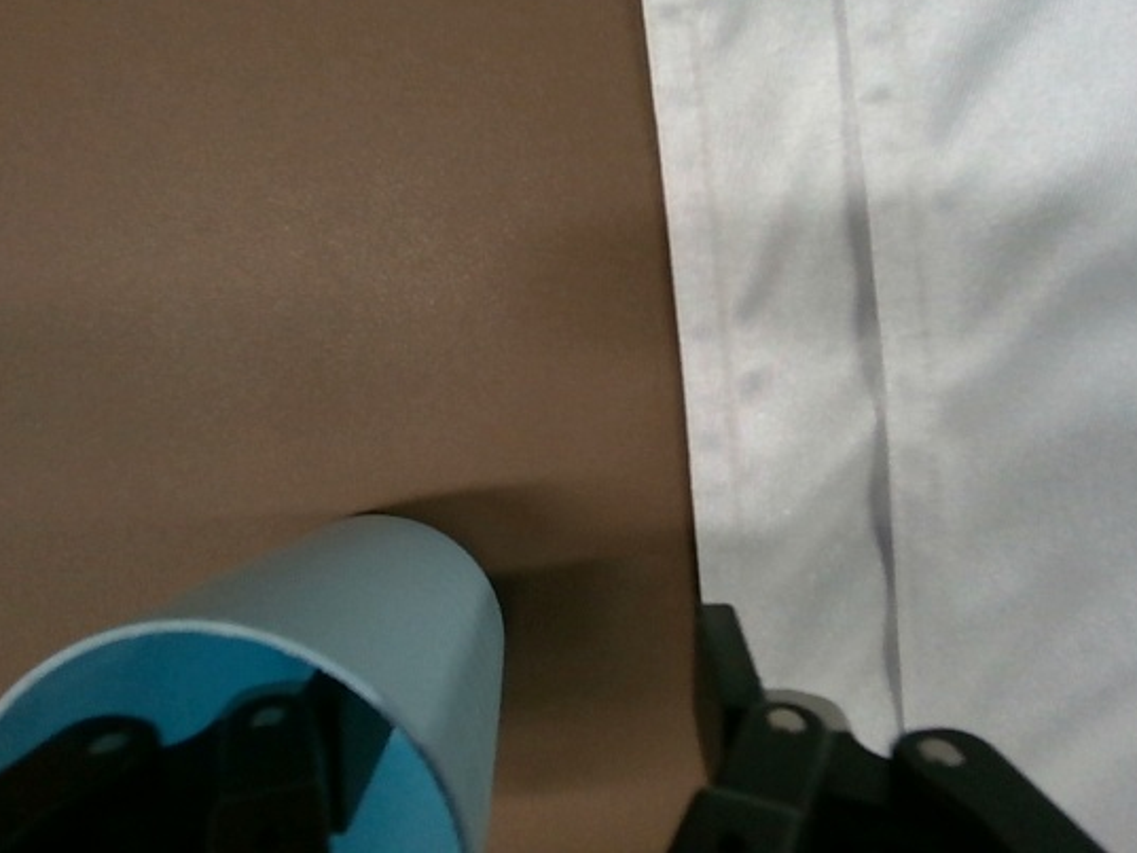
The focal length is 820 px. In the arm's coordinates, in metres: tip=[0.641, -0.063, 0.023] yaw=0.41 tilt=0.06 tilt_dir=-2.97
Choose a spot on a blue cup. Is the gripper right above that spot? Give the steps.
Blue cup: at (170, 667)
Spot straight below the gripper: (562, 611)
Offset right in the picture ~ -0.070 m
Offset up in the picture ~ 0.005 m, after correcting for the viewing angle (in raw pixels, the point is below the landing spot)
Picture right, in the arm's axes = (cos(yaw), sin(yaw)) = (cos(0.41), sin(0.41)) = (0.917, 0.399)
Picture up, in the arm's axes = (-sin(yaw), cos(yaw)) = (-0.399, 0.917)
Move = offset right * picture right + offset up * picture up = -0.070 * (0.917, 0.399) + 0.005 * (-0.399, 0.917) = (-0.066, -0.023) m
Target = tip + move = (0.641, -0.063) + (-0.066, -0.023) = (0.575, -0.086) m
Distance to move = sqrt((-0.066)**2 + (-0.023)**2) = 0.070 m
Lined up (within 0.02 m)? 0.070 >= 0.02, so no
